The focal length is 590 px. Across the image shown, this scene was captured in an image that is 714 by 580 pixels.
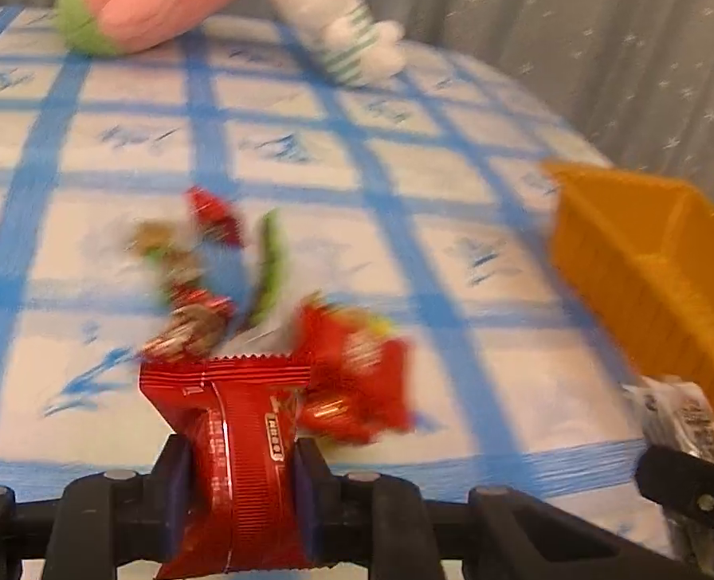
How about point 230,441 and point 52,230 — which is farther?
point 52,230

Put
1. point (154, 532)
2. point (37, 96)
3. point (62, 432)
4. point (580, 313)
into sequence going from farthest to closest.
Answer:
point (37, 96)
point (580, 313)
point (62, 432)
point (154, 532)

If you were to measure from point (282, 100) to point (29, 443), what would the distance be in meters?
0.384

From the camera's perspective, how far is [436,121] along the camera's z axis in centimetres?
56.3

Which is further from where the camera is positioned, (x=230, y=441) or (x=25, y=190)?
(x=25, y=190)

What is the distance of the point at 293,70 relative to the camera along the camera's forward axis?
0.577 meters

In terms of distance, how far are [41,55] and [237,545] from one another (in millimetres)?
529

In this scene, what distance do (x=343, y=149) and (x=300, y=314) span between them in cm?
22.8

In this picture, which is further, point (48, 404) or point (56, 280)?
point (56, 280)

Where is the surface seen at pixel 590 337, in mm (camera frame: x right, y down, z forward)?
(151, 29, 363)

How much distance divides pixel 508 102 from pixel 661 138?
61.3cm

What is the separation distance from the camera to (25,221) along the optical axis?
296 millimetres

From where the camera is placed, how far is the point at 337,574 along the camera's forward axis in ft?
0.658

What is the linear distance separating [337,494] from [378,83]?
561 mm

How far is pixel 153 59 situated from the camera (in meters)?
0.521

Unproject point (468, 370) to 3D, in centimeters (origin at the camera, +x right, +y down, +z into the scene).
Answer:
(5.9, 4.1, 30.6)

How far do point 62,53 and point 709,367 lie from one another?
574 millimetres

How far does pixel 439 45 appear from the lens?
2.872 feet

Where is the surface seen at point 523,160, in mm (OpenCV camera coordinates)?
(161, -122, 547)

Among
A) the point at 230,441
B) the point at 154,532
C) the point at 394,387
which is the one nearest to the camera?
the point at 154,532

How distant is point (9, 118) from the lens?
37.3 centimetres

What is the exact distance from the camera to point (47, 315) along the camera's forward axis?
251mm

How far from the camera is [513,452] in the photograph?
0.271 m
